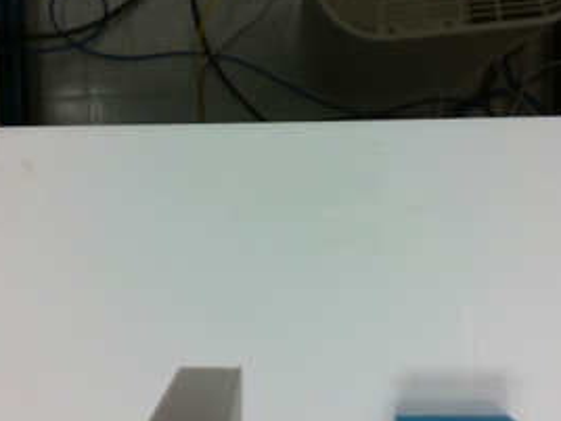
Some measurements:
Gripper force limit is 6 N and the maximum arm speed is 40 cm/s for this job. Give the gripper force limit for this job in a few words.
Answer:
6 N
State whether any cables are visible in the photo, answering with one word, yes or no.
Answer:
Yes
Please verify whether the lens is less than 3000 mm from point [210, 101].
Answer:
yes
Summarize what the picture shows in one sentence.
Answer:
A mostly empty white tabletop is seen from above, with a grey object and a blue object at the bottom edge and cables and a pale plastic container on the floor beyond it.
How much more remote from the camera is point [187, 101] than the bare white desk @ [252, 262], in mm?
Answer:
900 mm
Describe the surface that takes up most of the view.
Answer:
It is a plain white, flat surface with a few small marks on it.
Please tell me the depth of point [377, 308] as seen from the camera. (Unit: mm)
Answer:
405 mm
